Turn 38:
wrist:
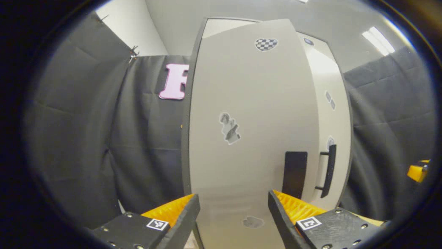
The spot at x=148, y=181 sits 28.1 inches from the camera.
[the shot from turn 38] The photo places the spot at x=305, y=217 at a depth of 2.6 inches.
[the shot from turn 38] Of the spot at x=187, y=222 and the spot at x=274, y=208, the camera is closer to the spot at x=187, y=222.
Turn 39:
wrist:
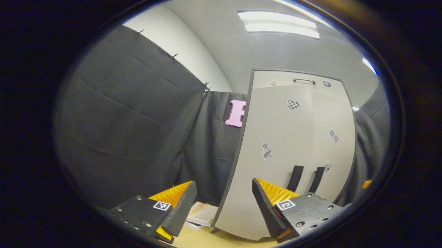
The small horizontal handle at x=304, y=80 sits 14.3 inches from the camera.
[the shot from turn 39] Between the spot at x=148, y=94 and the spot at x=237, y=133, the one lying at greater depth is the spot at x=237, y=133.
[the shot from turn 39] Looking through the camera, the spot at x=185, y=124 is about 42.5 inches away.
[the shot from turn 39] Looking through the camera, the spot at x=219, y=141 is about 40.6 inches away.
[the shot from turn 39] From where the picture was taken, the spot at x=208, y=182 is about 34.8 inches away.
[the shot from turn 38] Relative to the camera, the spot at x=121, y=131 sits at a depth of 29.0 inches.
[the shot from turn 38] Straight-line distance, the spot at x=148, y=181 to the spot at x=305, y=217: 35.6 inches.
